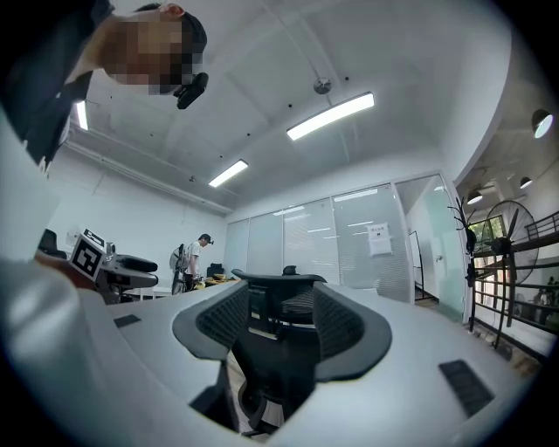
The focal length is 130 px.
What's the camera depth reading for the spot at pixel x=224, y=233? 12.2ft.
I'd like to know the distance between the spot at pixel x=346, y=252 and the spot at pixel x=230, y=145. 9.6ft.
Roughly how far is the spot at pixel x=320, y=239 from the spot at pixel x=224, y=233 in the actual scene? 9.2ft.
